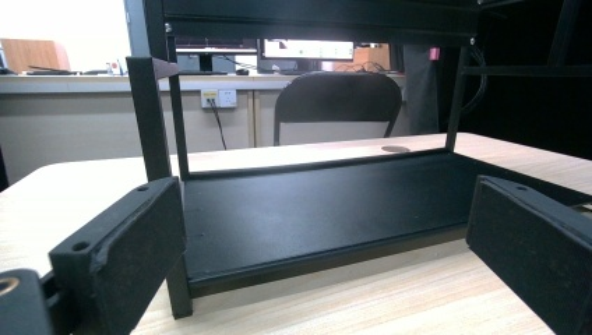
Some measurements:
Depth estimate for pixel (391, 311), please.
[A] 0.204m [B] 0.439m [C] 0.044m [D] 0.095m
A
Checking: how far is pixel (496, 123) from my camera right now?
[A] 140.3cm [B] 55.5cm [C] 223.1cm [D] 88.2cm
A
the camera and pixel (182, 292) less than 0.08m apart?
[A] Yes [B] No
B
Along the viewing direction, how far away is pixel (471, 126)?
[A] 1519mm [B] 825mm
A
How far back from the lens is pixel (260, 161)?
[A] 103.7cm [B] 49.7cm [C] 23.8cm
B
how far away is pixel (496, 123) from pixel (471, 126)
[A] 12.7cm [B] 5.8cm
A
